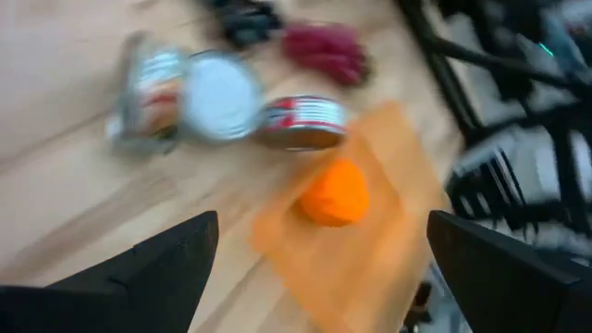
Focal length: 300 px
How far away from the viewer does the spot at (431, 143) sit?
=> The depth is 571 mm.
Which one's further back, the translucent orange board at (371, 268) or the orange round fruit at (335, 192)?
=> That's the translucent orange board.
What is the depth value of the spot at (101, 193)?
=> That's 229 mm.
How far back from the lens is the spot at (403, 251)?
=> Depth: 440 mm.
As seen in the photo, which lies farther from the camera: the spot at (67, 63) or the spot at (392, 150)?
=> Looks like the spot at (392, 150).
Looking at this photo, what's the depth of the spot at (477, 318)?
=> Somewhere near 82 mm.
